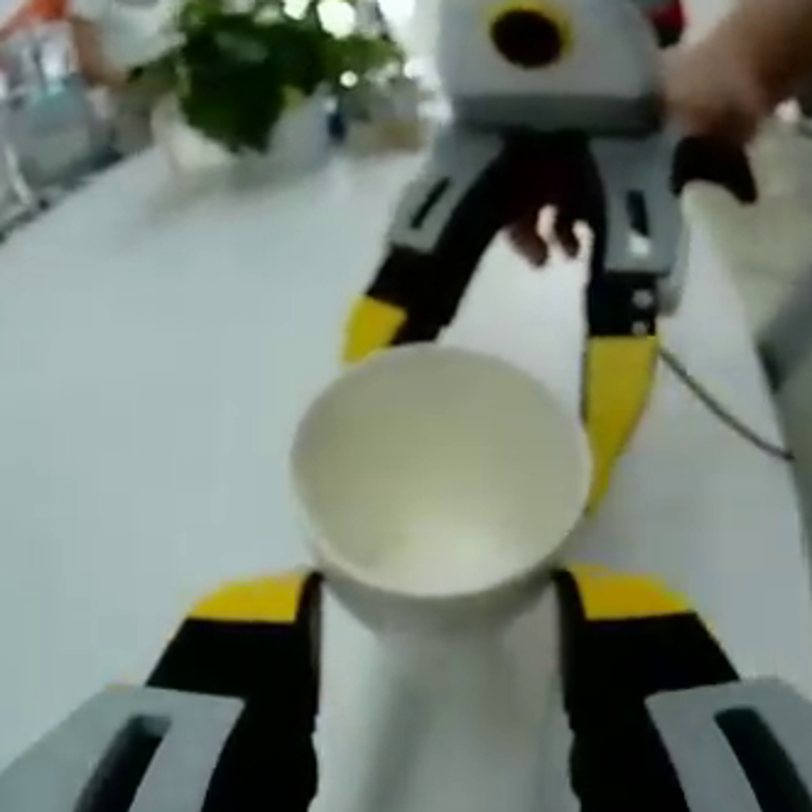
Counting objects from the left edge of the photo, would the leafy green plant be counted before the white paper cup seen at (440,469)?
yes
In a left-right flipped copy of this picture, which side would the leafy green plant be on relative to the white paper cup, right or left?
right
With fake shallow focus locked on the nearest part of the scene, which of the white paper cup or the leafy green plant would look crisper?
the white paper cup
